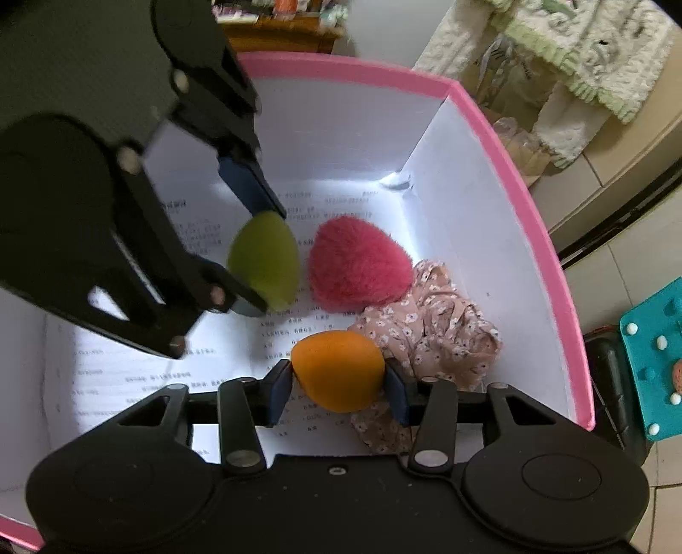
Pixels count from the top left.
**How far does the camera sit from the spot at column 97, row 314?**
It's roughly 0.066 m from the lens.

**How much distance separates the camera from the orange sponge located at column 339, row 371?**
0.131 m from the camera.

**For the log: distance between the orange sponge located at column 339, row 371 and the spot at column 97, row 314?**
Straight line: 0.095 m.

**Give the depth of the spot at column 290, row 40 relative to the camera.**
0.688 m.

